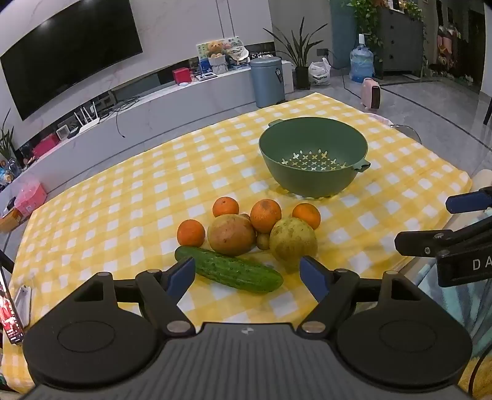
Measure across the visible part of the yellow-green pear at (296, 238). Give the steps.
Physical span ≈ 6.0 cm
Edges: (274, 257), (311, 226)
Span in pixels = √((311 - 274)² + (257 - 226)²) = 48 px
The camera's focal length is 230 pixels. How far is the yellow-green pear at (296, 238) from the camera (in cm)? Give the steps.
Distance from the camera = focal length · physical span / span in pixels = 230 · 6.0 / 48 = 28.8 cm
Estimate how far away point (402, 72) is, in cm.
219.0
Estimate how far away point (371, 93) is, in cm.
135.6
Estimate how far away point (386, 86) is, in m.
1.882
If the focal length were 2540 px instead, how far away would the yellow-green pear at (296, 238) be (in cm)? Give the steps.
Distance from the camera = focal length · physical span / span in pixels = 2540 · 6.0 / 48 = 317.5 cm
